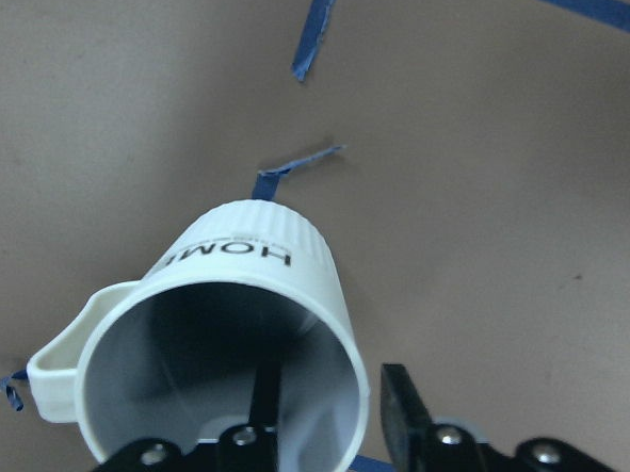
**I need to know whether the cup at (x=257, y=254) is less than 10 centimetres from the hand's fingertips.**
yep

